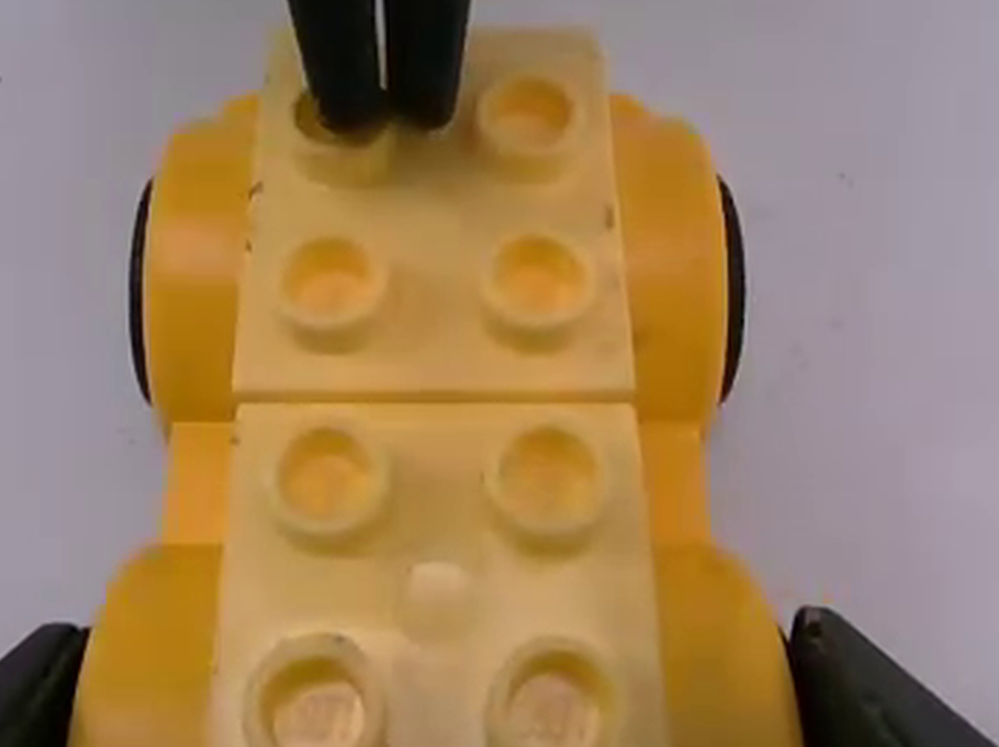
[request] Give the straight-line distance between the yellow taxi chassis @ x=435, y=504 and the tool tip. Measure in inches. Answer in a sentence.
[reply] The yellow taxi chassis @ x=435, y=504 sits 0.9 in from the gripper's fingertips.
